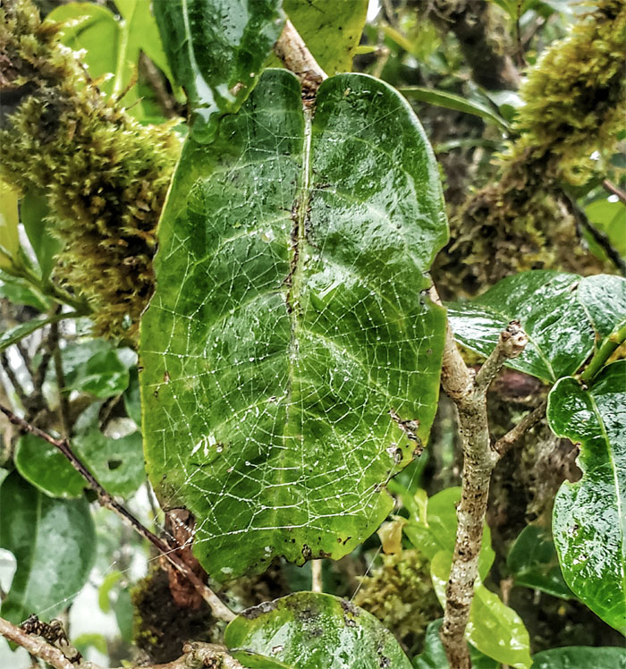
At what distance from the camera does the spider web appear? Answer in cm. 20.9 centimetres
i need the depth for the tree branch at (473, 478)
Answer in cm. 21.5 centimetres
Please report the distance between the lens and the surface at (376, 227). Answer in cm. 20.7 centimetres
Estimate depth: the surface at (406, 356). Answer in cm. 20.5 centimetres
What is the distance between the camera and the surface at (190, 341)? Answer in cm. 20.7 centimetres
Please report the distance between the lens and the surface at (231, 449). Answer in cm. 20.8 centimetres
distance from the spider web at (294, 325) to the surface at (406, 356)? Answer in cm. 3.1 centimetres
